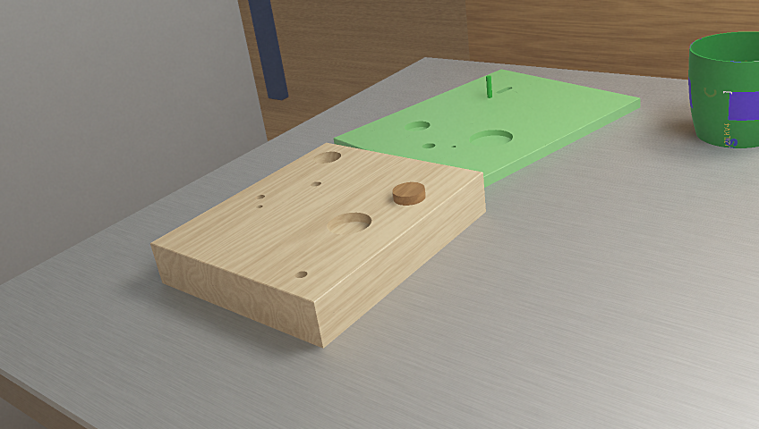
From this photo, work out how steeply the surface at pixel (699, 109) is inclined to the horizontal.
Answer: around 81 degrees
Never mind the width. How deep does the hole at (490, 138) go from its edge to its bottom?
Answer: around 0.2 inches
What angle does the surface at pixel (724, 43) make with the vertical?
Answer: around 1 degree
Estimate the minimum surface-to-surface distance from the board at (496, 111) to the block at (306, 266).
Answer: around 0.5 inches
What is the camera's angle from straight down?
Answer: around 62 degrees
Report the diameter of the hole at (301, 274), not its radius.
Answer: around 0.3 inches
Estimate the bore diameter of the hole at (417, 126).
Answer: around 0.9 inches
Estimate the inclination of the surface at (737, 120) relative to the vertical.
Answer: around 9 degrees
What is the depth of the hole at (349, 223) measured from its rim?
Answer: around 0.3 inches
